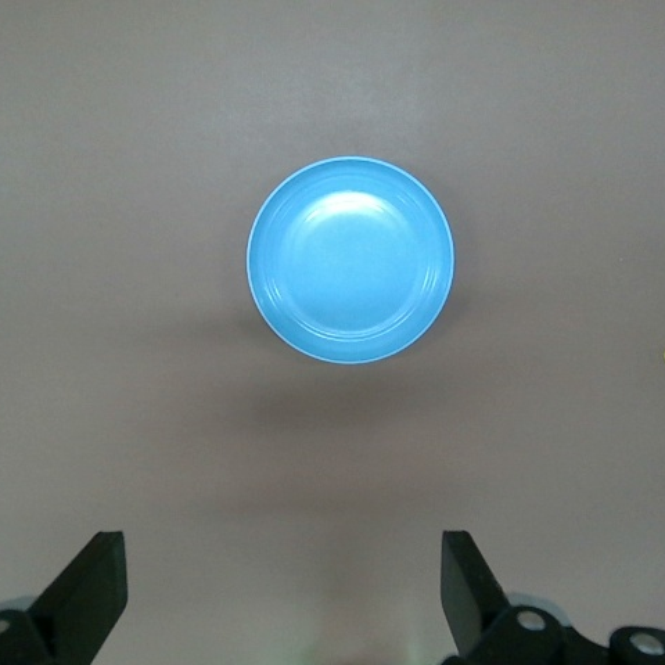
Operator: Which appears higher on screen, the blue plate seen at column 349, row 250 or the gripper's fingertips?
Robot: the blue plate seen at column 349, row 250
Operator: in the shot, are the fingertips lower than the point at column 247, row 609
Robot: no
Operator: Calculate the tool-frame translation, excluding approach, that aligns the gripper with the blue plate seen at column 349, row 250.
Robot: 4.0 cm to the right; 11.6 cm up
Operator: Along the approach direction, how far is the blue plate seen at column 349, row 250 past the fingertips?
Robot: ~37.3 cm
